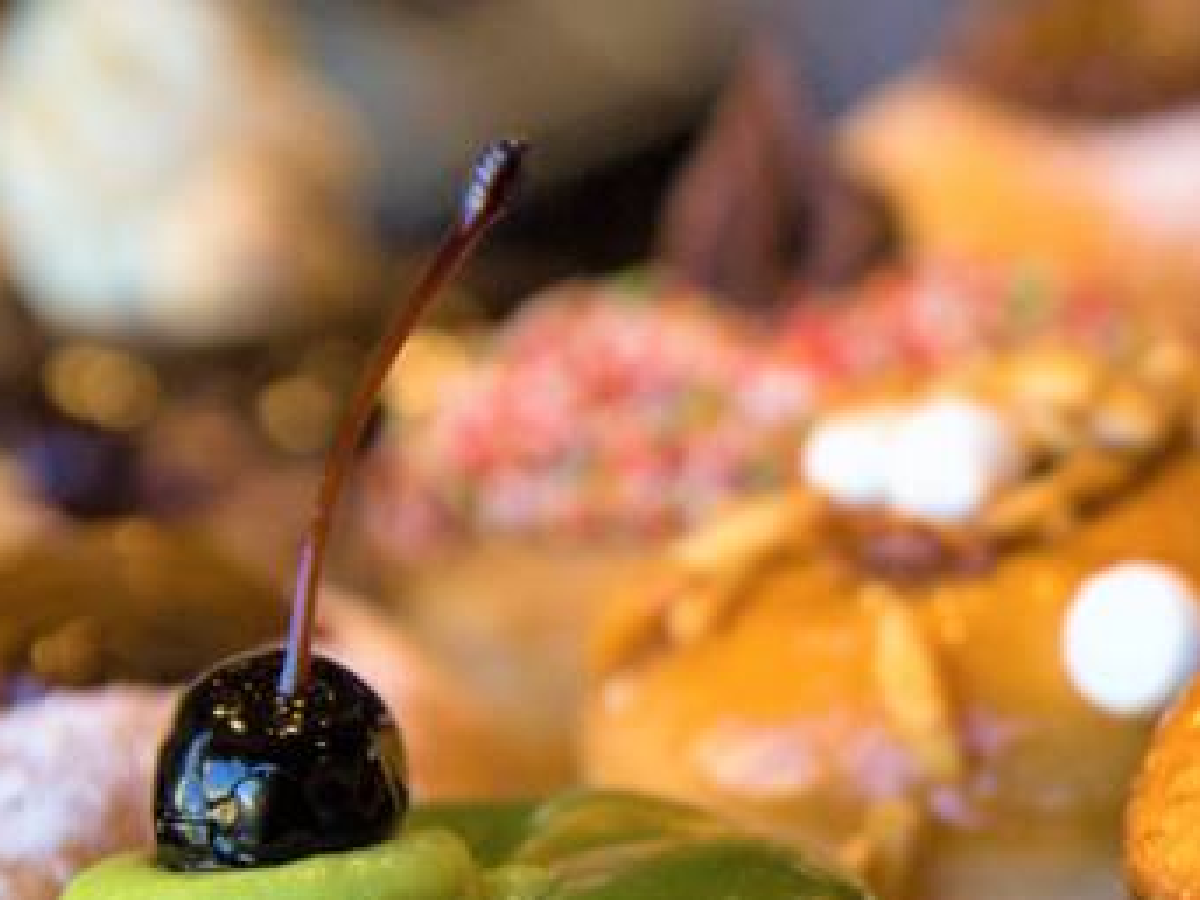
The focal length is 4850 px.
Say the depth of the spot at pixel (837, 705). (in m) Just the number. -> 0.442
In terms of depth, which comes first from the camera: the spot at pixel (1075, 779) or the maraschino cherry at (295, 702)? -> maraschino cherry at (295, 702)
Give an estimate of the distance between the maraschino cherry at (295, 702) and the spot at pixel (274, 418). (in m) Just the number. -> 0.209
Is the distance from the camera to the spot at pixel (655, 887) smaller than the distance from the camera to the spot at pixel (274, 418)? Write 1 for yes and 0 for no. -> 1
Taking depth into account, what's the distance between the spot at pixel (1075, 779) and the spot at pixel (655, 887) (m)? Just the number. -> 0.073
